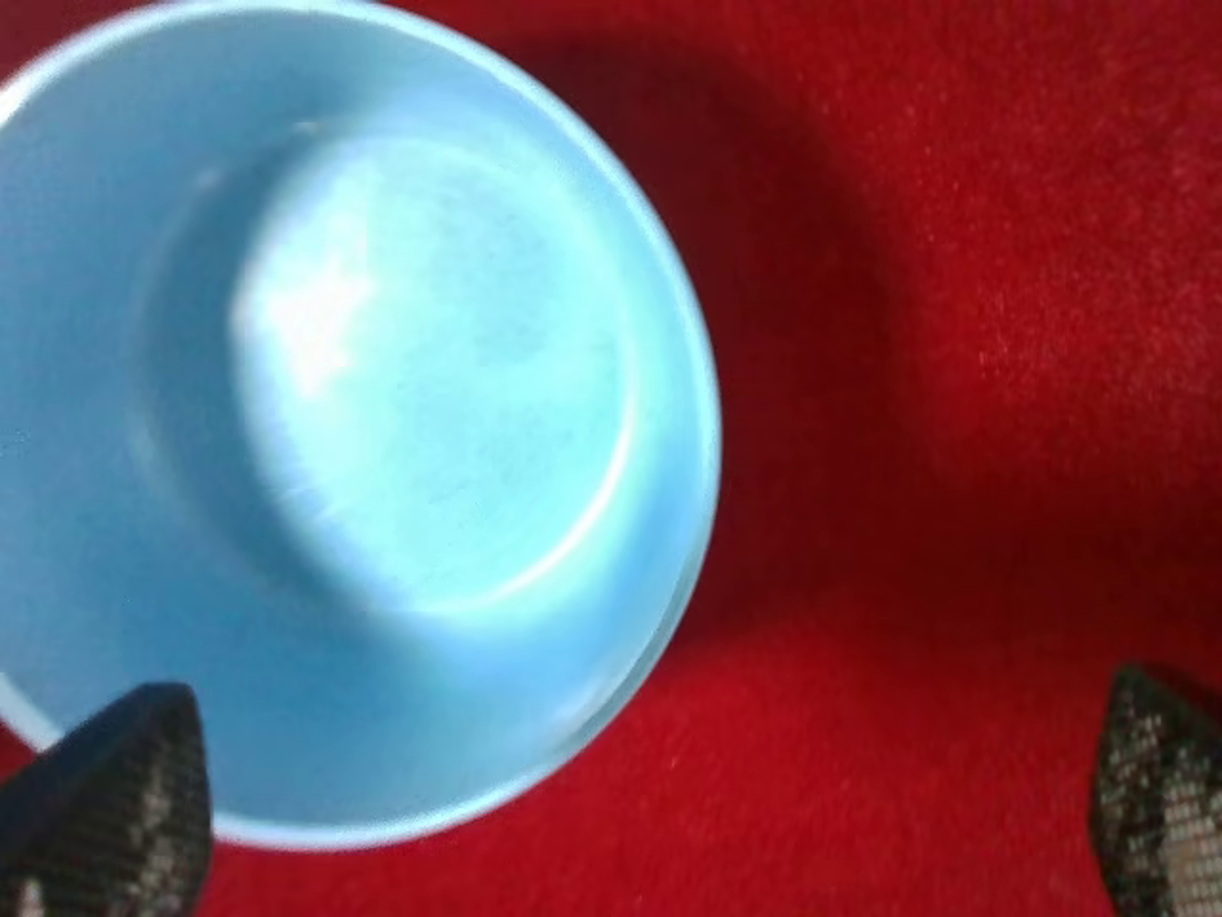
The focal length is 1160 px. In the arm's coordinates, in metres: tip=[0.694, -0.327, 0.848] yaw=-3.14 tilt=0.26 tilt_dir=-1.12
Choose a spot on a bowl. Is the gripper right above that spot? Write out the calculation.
Bowl: pixel (363, 421)
Spot straight below the gripper: (659, 601)
Offset right in the picture ≈ -0.057 m
Offset up in the picture ≈ 0.020 m
Picture right, in the arm's axes = (cos(yaw), sin(yaw)) = (cos(-3.14), sin(-3.14)) = (-1.000, -0.002)
Picture up, in the arm's axes = (-sin(yaw), cos(yaw)) = (0.002, -1.000)
Move = offset right * picture right + offset up * picture up = -0.057 * (-1.000, -0.002) + 0.020 * (0.002, -1.000) = (0.057, -0.020) m
Target = tip + move = (0.694, -0.327) + (0.057, -0.020) = (0.751, -0.347) m
Length of the move = sqrt(0.057^2 + (-0.020)^2) = 0.060 m
Lined up (within 0.02 m)? 0.060 >= 0.02, so no
